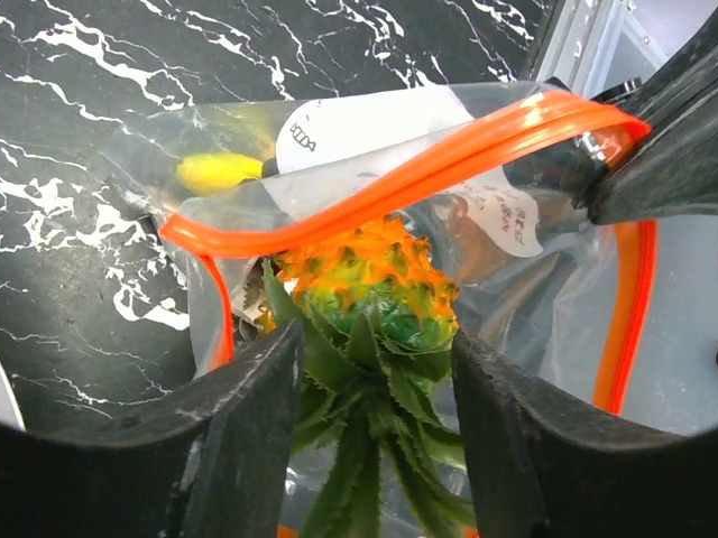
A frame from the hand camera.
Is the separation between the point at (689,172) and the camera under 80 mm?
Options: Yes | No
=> No
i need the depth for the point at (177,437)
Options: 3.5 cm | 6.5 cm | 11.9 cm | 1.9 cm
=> 6.5 cm
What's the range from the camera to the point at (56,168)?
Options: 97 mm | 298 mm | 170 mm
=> 298 mm
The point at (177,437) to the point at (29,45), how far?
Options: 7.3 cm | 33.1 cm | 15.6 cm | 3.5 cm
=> 33.1 cm
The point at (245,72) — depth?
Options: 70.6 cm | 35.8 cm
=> 35.8 cm
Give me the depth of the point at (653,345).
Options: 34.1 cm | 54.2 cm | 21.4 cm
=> 54.2 cm
